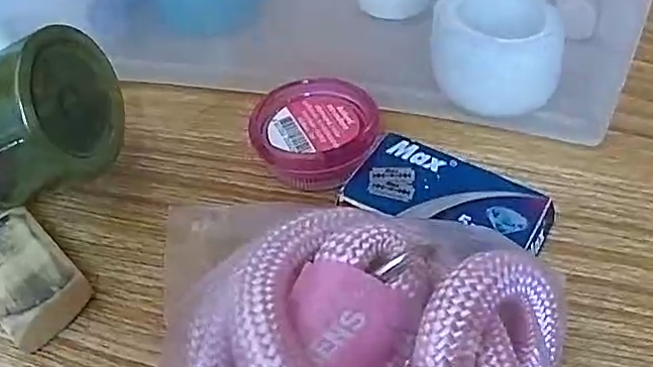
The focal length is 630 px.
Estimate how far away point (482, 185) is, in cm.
15.3
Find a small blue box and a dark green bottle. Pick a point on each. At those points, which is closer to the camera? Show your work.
Small blue box: pixel (410, 178), depth: about 15.5 cm
Dark green bottle: pixel (34, 115), depth: about 13.0 cm
Depths: 13.0 < 15.5
Closer: dark green bottle
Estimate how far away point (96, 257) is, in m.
0.156
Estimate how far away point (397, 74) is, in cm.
17.0
